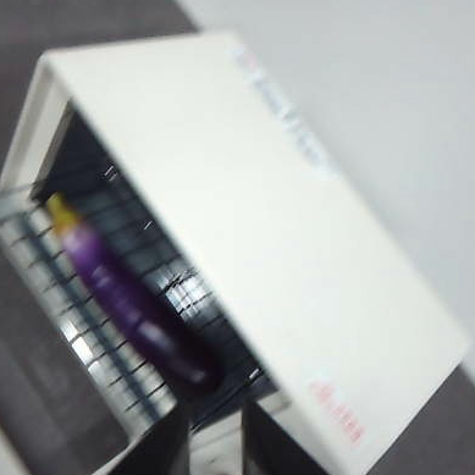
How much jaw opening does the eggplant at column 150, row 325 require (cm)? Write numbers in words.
Four centimetres.
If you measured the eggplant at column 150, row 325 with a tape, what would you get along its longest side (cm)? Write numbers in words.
Twenty centimetres.
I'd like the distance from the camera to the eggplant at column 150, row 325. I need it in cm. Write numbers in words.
Forty-two centimetres.
